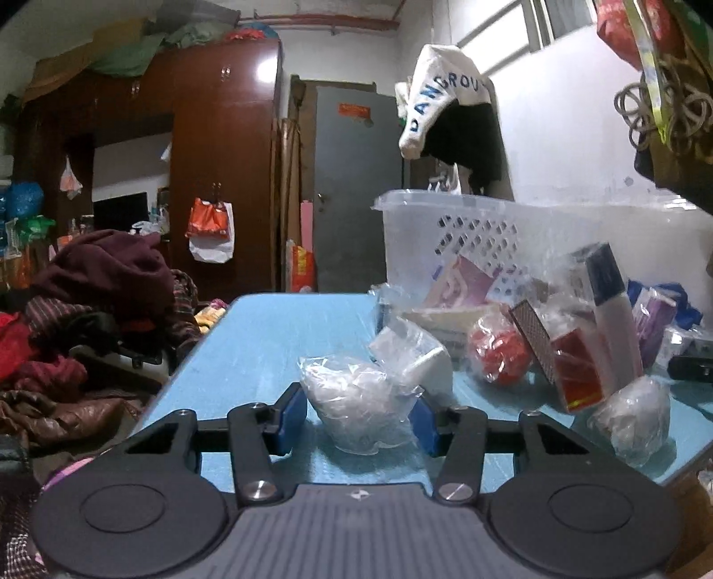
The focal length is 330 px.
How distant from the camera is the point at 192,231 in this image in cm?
210.0

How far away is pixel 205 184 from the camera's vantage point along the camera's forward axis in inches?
82.23

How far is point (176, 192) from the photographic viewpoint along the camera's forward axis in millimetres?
2058

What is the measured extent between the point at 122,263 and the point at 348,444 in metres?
0.84

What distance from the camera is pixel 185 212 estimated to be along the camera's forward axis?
2114mm

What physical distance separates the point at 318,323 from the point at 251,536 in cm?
27.8

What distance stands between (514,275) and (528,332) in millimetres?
175

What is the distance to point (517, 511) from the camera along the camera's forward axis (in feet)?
0.16

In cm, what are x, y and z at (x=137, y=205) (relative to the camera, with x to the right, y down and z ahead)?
(-184.1, -92.7, 223.4)

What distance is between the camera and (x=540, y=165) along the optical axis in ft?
3.42

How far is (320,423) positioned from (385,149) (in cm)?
283.2

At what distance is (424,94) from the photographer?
3.608ft

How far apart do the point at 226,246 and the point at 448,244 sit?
2.16m

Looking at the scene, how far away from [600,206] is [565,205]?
0.17 meters

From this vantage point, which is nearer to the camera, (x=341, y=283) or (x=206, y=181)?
(x=206, y=181)

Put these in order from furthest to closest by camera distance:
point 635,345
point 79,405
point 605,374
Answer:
point 79,405 > point 635,345 > point 605,374

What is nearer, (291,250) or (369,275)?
(291,250)

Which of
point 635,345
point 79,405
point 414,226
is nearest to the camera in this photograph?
point 635,345

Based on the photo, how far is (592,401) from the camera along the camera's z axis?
0.436 feet

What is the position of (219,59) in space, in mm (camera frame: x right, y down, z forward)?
(-1038, -1955, 1791)

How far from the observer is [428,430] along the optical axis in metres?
0.11

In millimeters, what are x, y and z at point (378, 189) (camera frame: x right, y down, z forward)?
(185, -1075, 2661)
